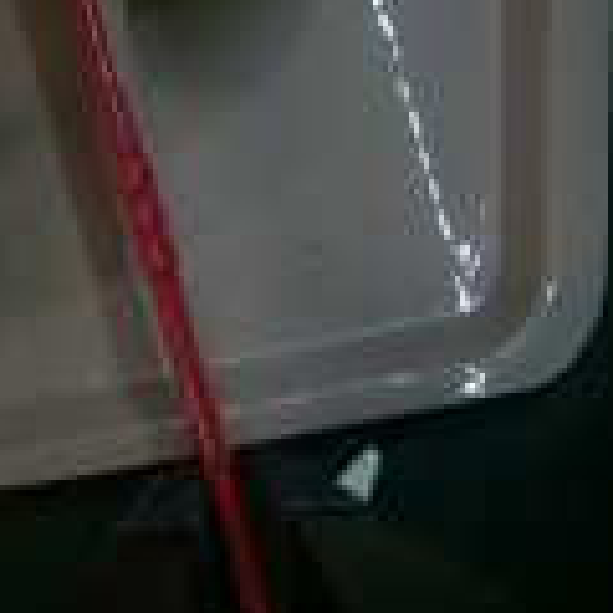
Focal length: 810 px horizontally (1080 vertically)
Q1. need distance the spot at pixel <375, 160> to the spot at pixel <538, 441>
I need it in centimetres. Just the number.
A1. 6.2

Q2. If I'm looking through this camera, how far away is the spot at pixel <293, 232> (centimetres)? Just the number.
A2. 18.8

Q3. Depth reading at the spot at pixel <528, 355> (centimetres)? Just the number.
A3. 18.2

